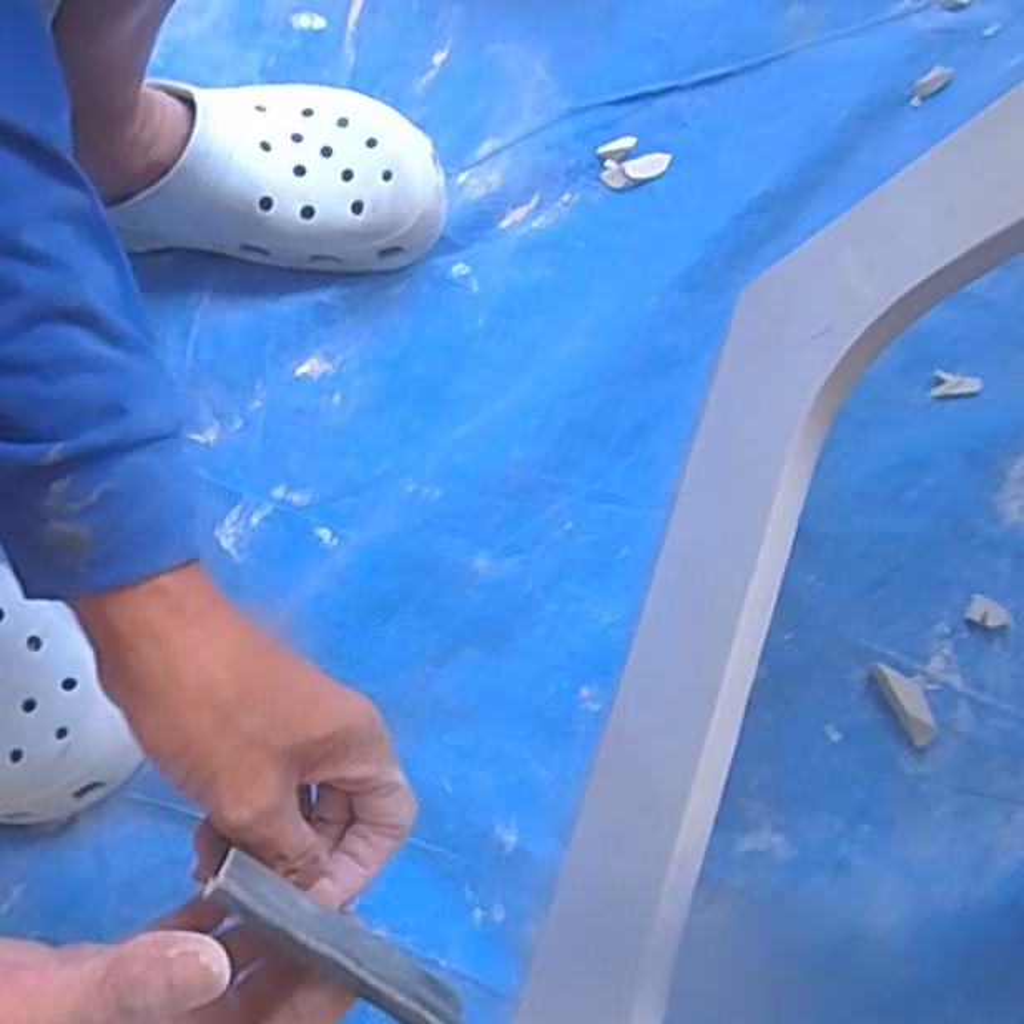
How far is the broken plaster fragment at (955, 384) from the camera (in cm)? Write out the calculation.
Edge pixels: (932, 379), (982, 389)
Actual span ≈ 3.2 cm
Span in pixels = √((982 - 932)² + (389 - 379)²) = 51 px
Focal length ≈ 940 px
Distance from the camera = focal length · actual span / span in pixels = 940 · 3.2 / 51 = 59.0 cm
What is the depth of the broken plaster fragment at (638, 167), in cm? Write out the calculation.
Edge pixels: (596, 157), (672, 157)
Actual span ≈ 5.0 cm
Span in pixels = 672 - 596 = 76 px
Distance from the camera = focal length · actual span / span in pixels = 940 · 5.0 / 76 = 61.8 cm
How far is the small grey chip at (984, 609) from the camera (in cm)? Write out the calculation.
Edge pixels: (967, 605), (1010, 623)
Actual span ≈ 2.7 cm
Span in pixels = √((1010 - 967)² + (623 - 605)²) = 47 px
Distance from the camera = focal length · actual span / span in pixels = 940 · 2.7 / 47 = 54.0 cm
